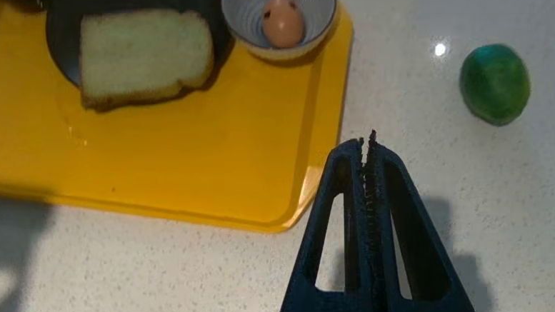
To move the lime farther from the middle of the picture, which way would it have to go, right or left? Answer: right
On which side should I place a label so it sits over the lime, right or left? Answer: right
